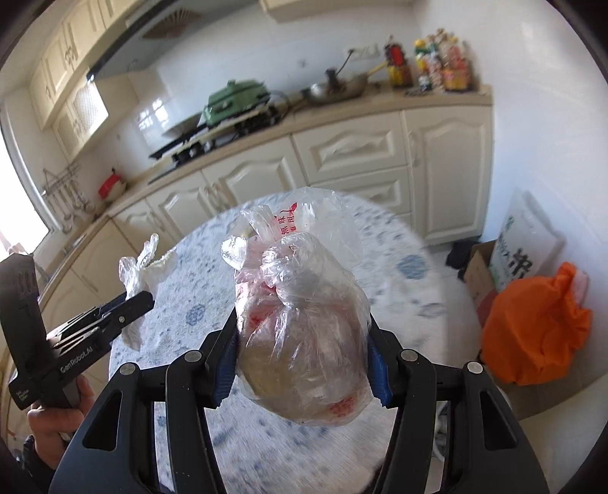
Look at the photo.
front-most of the cardboard box at column 479, row 274, the spot at column 434, row 209	The cardboard box at column 479, row 274
distance from camera to the spot at column 395, row 358	7.5 cm
point-to-point distance the spot at column 395, row 358–the cardboard box at column 479, row 274	97.2 cm
estimated 3D distance, the spot at column 247, row 133 to the spot at column 434, row 209	86.0 cm
camera range to the spot at column 232, row 68	100.4 cm
closest to lens, the spot at column 247, row 133 or the spot at column 223, row 285	The spot at column 223, row 285
